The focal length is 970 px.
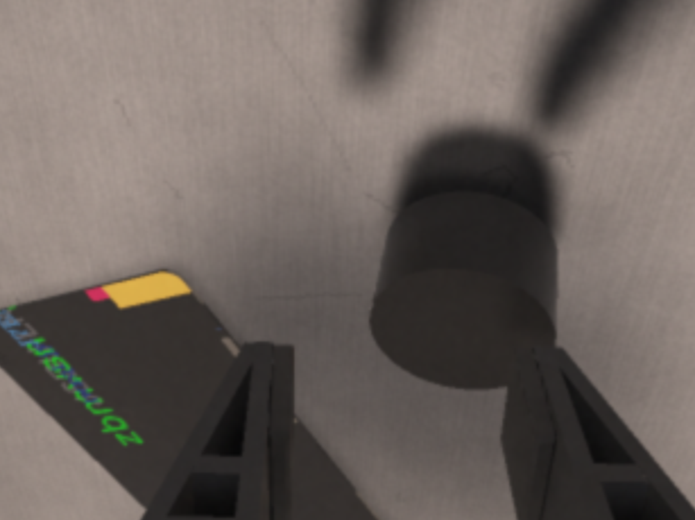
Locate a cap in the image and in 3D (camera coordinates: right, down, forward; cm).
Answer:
(465, 288), at (1.5, 0.4, 13.1)

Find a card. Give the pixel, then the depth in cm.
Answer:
(152, 392), 19.0 cm

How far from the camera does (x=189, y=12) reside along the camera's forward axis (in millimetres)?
125

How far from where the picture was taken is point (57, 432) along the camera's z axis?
211 mm

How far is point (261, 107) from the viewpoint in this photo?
13.5 cm

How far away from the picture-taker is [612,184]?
0.134 m

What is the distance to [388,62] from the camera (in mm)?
125
